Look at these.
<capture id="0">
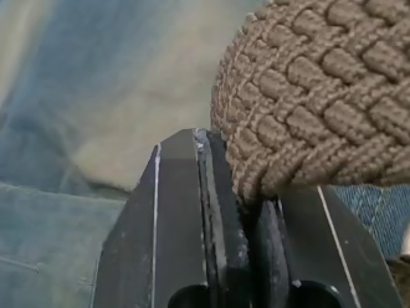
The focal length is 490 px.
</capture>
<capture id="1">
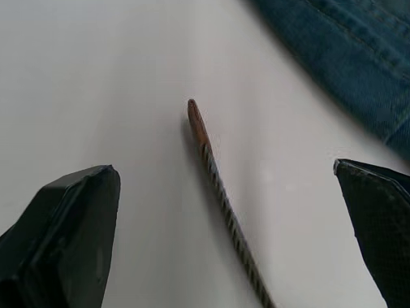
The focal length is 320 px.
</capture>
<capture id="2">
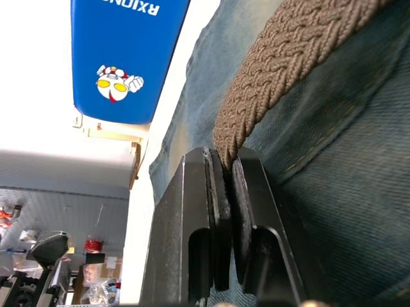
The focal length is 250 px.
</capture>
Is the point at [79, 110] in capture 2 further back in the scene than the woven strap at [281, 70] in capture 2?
Yes
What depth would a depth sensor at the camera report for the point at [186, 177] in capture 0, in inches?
2.8 inches
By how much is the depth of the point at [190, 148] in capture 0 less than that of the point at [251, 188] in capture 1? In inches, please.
4.0 inches
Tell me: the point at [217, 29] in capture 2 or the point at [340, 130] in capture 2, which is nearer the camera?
The point at [340, 130] in capture 2
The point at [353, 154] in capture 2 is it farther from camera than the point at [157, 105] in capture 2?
No
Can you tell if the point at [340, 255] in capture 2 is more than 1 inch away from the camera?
Yes
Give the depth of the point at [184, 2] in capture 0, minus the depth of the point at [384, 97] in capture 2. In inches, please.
9.4 inches
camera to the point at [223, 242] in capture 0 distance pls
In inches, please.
2.5 inches
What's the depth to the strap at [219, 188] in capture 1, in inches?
6.8 inches
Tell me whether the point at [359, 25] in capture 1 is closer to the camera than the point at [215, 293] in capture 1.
No
